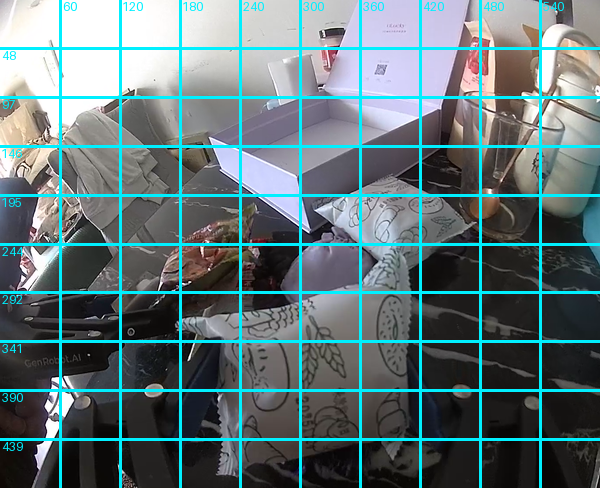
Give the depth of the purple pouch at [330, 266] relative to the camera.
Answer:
around 168 millimetres
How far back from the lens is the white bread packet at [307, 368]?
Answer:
around 76 millimetres
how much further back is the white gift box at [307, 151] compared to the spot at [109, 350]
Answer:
around 255 millimetres
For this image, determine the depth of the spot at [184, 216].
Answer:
around 327 millimetres
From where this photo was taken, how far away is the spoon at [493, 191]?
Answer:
around 167 millimetres
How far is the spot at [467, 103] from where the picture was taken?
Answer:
around 145 millimetres
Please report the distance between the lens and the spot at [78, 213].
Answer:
around 1234 millimetres
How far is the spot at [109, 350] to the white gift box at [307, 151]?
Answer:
around 335 millimetres
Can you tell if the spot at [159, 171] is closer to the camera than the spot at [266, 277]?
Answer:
no
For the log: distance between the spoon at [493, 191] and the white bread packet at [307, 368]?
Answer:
around 190 millimetres
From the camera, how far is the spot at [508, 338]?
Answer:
around 132 millimetres
